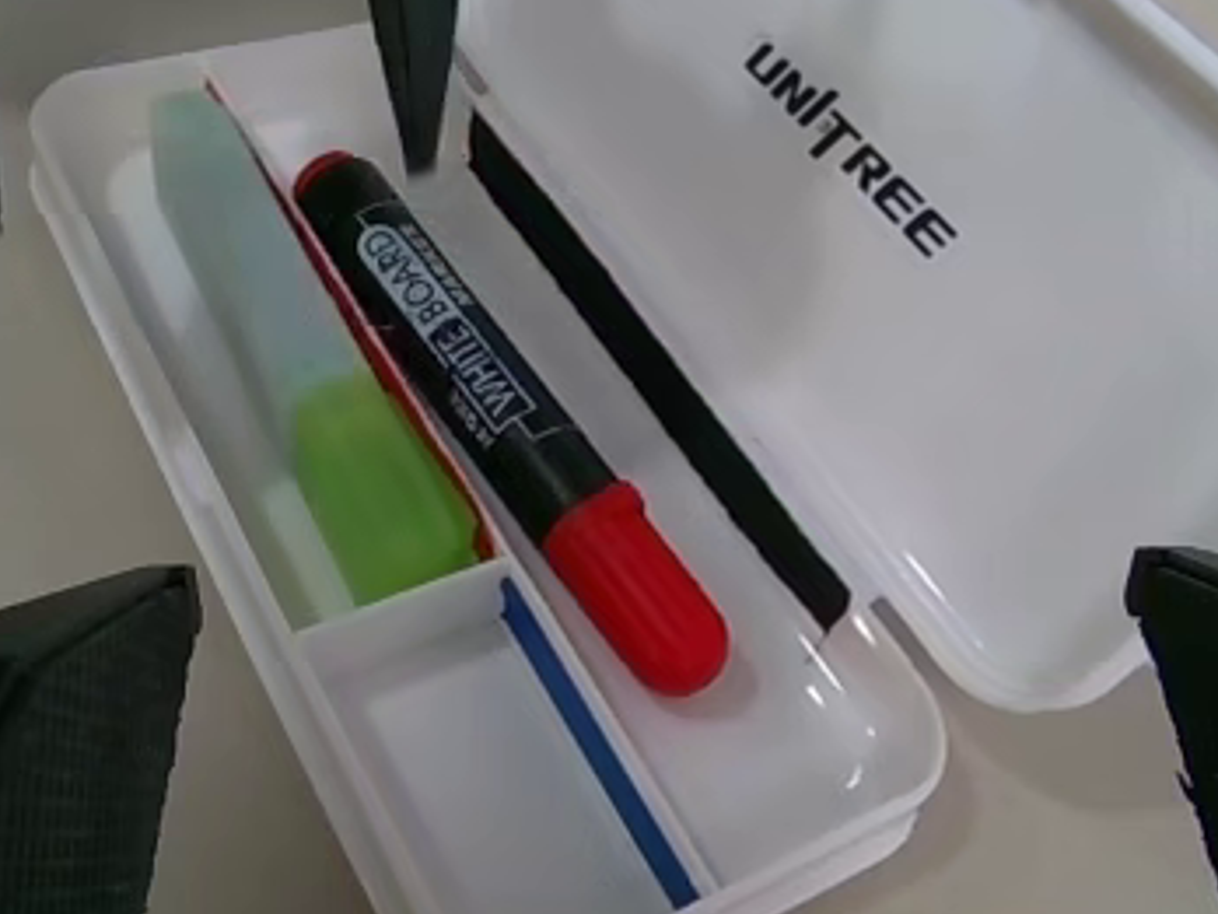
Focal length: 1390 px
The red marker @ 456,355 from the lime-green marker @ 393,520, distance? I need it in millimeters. 38 millimeters
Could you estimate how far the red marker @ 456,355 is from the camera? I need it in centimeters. 22.9 centimeters
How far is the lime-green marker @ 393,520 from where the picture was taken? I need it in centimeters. 20.3 centimeters
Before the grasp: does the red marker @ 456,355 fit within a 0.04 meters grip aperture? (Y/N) Y
